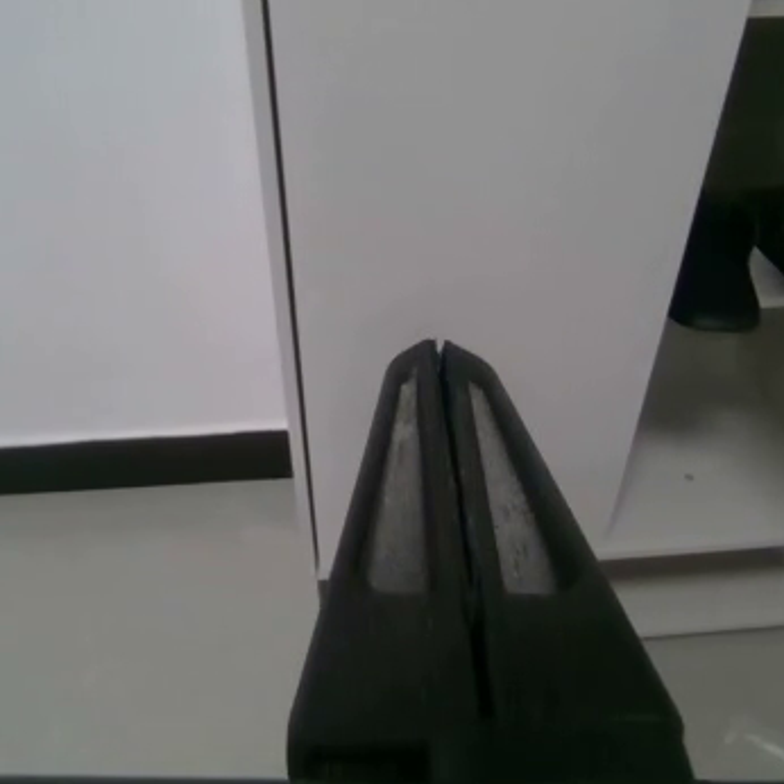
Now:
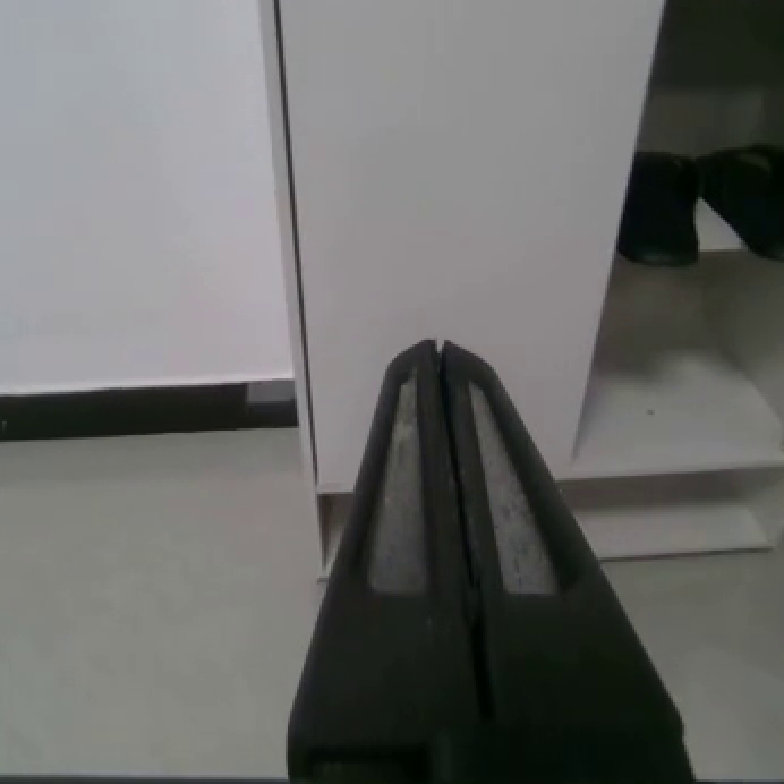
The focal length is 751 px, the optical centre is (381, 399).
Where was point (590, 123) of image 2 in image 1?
[648, 177]
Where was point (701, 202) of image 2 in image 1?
[756, 252]
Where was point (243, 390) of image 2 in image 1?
[235, 441]
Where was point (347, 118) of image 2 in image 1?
[357, 175]
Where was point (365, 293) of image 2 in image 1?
[376, 371]
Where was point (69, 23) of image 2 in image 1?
[33, 45]
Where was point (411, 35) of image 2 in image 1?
[436, 76]
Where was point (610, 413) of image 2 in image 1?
[646, 477]
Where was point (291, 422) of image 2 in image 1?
[286, 473]
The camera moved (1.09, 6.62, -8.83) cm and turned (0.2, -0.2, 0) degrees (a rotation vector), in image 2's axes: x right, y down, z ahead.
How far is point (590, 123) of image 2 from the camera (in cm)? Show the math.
Match in image 1: (648, 177)
Lens distortion: small
With the camera's turn undone = (648, 177) rotated by (-0.2, 0.2, 0) degrees = (651, 180)
Parallax in x = 651 - 590 = 61 px
Pixels from centre = 651 - 381 = 270 px
Depth = (focal length × move right - pixels from centre × move ahead) / parallax = (751 × 1.09 - 270 × (-8.83)) / 61 = (818.59 - (-2384.1)) / 61 = 3202.69 / 61 = 52.5 cm
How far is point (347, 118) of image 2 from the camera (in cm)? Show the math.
Match in image 1: (357, 175)
Lens distortion: small
With the camera's turn undone = (357, 175) rotated by (-0.2, 0.2, 0) degrees = (360, 178)
Parallax in y = 178 - 118 = 60 px
Pixels from centre = 178 - 399 = -221 px
Depth = (focal length × move down - pixels from centre × move ahead) / parallax = (751 × 6.62 - (-221) × (-8.83)) / 60 = (4971.62 - 1951.43) / 60 = 3020.19 / 60 = 50.3 cm
